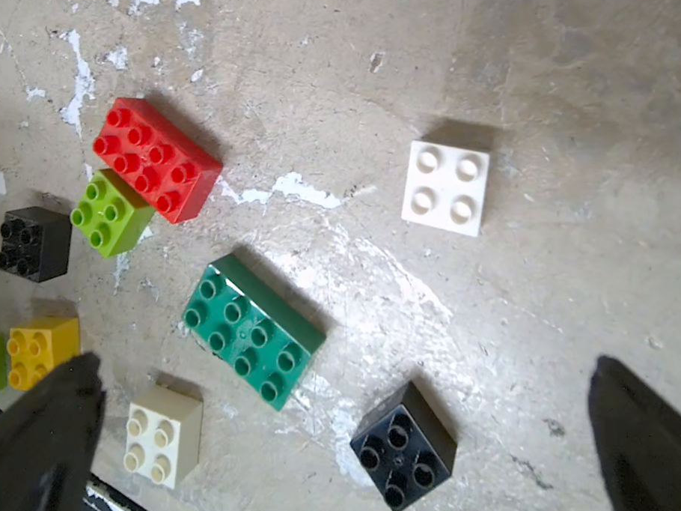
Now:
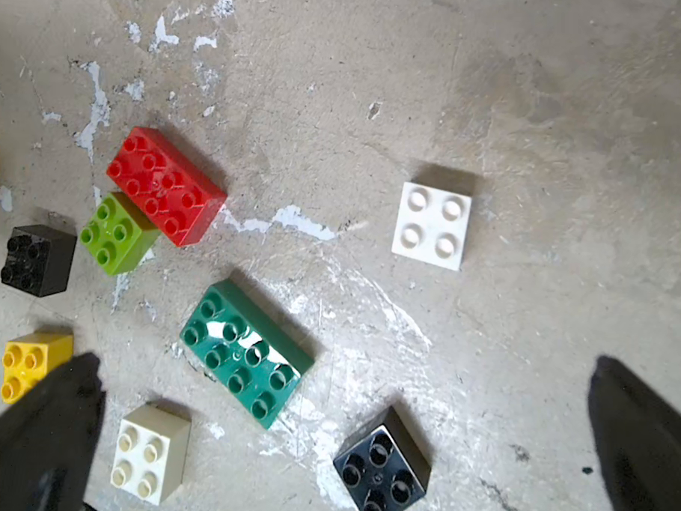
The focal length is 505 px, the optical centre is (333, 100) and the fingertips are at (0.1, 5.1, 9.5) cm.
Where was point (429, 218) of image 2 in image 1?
[442, 180]
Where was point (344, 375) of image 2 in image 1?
[359, 351]
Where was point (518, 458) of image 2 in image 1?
[552, 433]
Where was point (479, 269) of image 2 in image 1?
[502, 231]
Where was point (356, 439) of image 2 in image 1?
[375, 417]
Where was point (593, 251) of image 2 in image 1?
[633, 205]
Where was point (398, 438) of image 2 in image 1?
[419, 417]
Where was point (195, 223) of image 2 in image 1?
[189, 198]
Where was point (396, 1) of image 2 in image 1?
out of view
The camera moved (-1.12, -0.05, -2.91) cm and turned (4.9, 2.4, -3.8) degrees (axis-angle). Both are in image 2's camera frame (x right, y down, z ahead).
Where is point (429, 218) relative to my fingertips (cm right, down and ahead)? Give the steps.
Same point in image 1: (442, 180)
Lens distortion: small
With the camera's turn undone = (442, 180) rotated by (-4.9, -2.4, 3.8) degrees = (415, 231)
Shift in x = 415 - 429 = -14 px
Pixels from centre = 415 - 333 = 82 px
Depth = (focal length * move right - pixels from centre * move ahead) / shift = (505 * (-1.12) - 82 * (-2.91)) / (-14) = (-565.6 - (-238.62)) / (-14) = -326.98 / (-14) = 23.4 cm
Right of the camera: about 4.4 cm
Down from the camera: about 5.1 cm
Offset = (right, down, depth) - fingertips = (4.4, 5.1, 23.4) - (0.1, 5.1, 9.5) = (4.3, 0.0, 13.9) cm
Between the fingers? no
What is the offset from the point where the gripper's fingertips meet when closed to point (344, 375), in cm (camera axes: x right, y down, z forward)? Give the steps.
Same point in image 1: (359, 351)
Lens distortion: small
With the camera's turn undone = (359, 351) rotated by (-4.9, -2.4, 3.8) degrees = (320, 408)
Shift in y = 408 - 375 = 33 px
Pixels from centre = 408 - 100 = 308 px
Depth = (focal length * move down - pixels from centre * move ahead) / shift = (505 * (-0.05) - 308 * (-2.91)) / 33 = (-25.25 - (-896.28)) / 33 = 871.03 / 33 = 26.4 cm
Right of the camera: about 0.6 cm
Down from the camera: about 13.4 cm
Offset = (right, down, depth) - fingertips = (0.6, 13.4, 26.4) - (0.1, 5.1, 9.5) = (0.5, 8.3, 16.9) cm
Between the fingers? no
